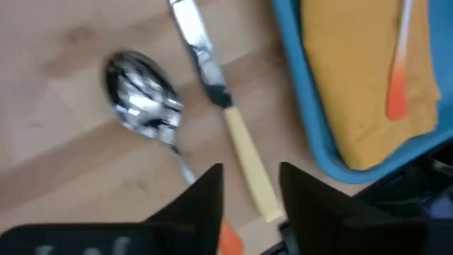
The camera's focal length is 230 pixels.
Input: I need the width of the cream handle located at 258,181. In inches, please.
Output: Approximately 0.7 inches.
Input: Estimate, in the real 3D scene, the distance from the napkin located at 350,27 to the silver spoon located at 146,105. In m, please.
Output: Approximately 0.166 meters.
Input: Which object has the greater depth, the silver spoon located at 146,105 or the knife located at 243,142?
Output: The knife.
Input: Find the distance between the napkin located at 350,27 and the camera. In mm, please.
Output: Approximately 179 millimeters.
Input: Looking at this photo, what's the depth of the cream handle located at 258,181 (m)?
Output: Approximately 0.204 meters.
